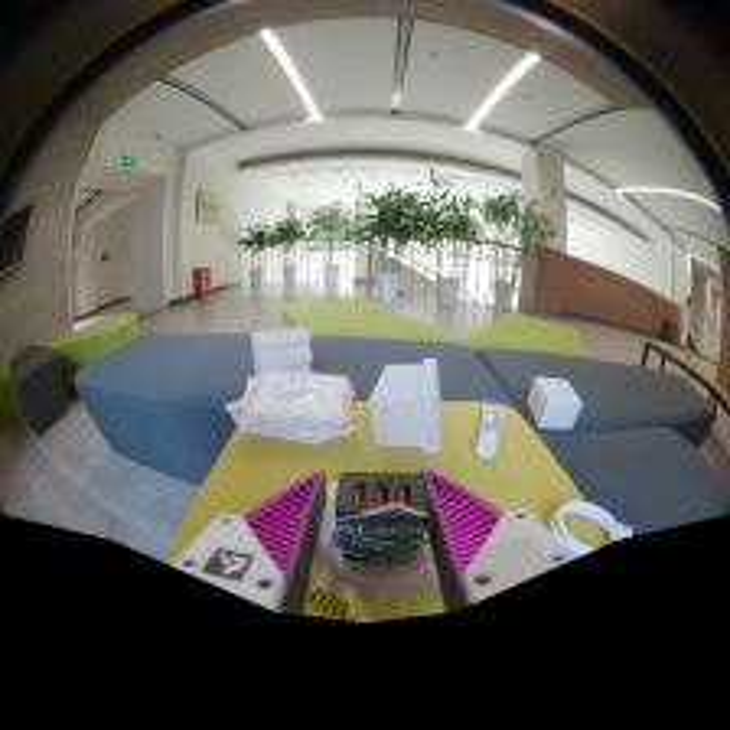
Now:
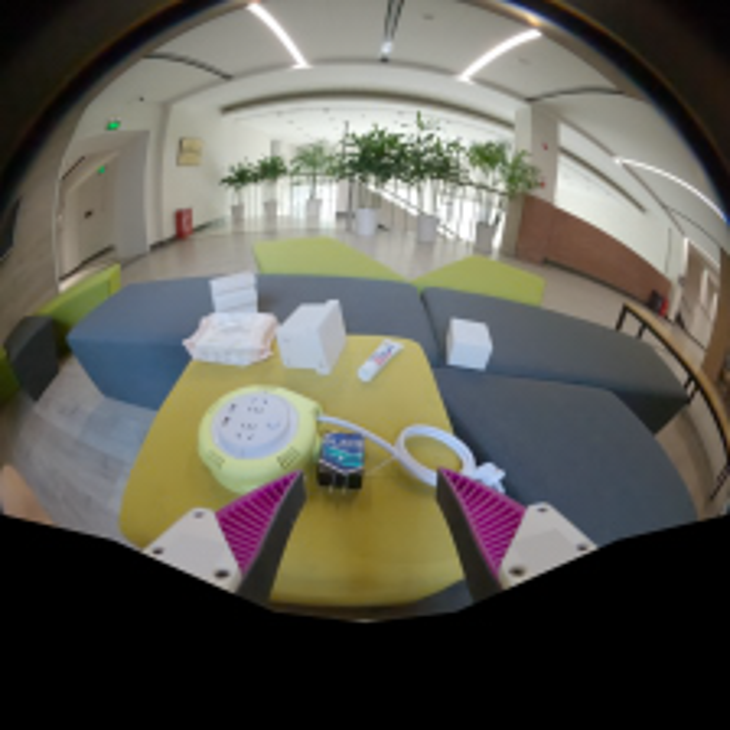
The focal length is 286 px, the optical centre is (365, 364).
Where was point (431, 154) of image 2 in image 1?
[448, 213]
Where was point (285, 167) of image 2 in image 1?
[302, 231]
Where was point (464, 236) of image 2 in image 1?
[482, 298]
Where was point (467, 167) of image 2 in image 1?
[482, 224]
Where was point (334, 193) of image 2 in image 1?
[350, 259]
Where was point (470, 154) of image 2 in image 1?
[484, 209]
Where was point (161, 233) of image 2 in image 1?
[179, 289]
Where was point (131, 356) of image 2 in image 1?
[148, 415]
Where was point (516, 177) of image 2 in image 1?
[530, 229]
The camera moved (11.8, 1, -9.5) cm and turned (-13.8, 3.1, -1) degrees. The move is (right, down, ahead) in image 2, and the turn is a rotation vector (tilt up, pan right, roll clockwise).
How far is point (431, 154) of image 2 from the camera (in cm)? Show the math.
Match in image 1: (448, 213)
Lens distortion: too large to triangulate
Depth by eye ≈ 296.2 cm
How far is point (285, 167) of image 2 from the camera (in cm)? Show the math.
Match in image 1: (302, 231)
Lens distortion: too large to triangulate
Depth by eye ≈ 458.4 cm
